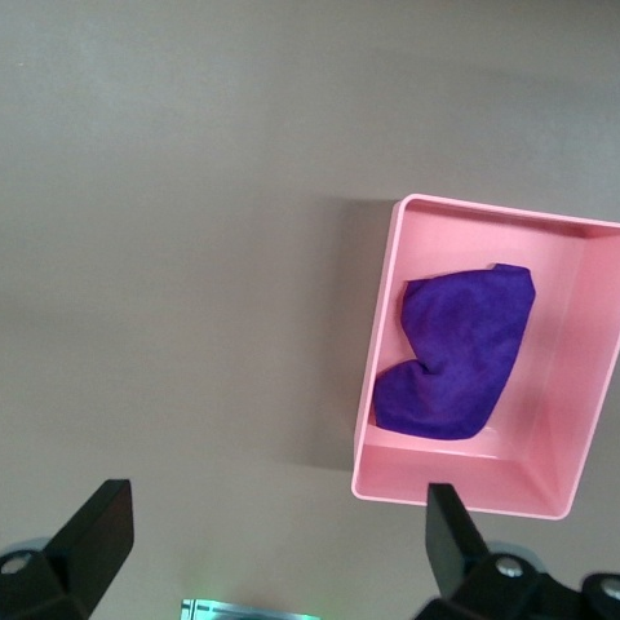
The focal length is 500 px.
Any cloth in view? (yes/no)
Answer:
Yes.
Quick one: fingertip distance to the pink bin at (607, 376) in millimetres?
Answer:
~448 mm.
